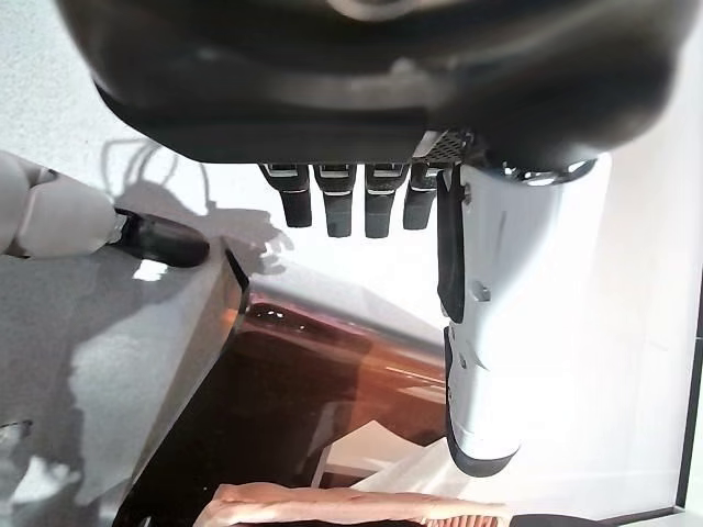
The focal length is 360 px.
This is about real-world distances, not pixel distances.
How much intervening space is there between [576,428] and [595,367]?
0.639ft

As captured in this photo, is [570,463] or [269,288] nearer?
[269,288]

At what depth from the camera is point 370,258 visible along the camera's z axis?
69.7 cm

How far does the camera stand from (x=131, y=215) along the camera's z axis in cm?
47.9

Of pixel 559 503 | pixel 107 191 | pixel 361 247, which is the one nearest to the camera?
pixel 107 191

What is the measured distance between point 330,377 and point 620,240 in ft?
4.160

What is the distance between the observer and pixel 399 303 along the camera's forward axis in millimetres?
725

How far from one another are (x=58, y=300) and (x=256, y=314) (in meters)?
0.419

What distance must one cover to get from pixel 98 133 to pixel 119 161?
4.5cm

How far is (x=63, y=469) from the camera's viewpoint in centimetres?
47.5

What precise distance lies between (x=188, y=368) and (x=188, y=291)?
11.8 cm

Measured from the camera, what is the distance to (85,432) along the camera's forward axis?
0.487 meters

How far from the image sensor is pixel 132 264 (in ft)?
1.698

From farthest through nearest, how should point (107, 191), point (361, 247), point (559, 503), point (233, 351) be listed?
point (559, 503)
point (361, 247)
point (107, 191)
point (233, 351)

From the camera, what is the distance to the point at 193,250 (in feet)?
1.729

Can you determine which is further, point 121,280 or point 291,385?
point 121,280

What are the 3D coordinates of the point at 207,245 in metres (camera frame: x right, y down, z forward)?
(-0.235, -0.021, 0.546)

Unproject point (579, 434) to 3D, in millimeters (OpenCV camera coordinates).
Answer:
(639, 510, 1027)

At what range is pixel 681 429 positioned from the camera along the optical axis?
50.93 inches

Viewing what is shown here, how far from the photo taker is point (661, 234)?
1.287 m

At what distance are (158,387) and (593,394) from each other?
45.72 inches

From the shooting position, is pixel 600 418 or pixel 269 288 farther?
pixel 600 418

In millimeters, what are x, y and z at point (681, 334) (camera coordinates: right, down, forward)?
(1210, 283, 1320)
